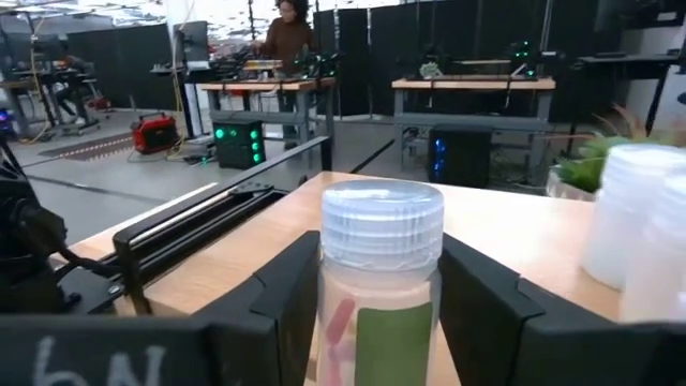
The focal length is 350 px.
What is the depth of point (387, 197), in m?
0.091
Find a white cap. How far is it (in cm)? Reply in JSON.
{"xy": [382, 213], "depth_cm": 8.4}
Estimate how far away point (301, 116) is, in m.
2.937
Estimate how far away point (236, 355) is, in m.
0.043
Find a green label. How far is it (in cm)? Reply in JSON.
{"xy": [393, 330], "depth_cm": 8.5}
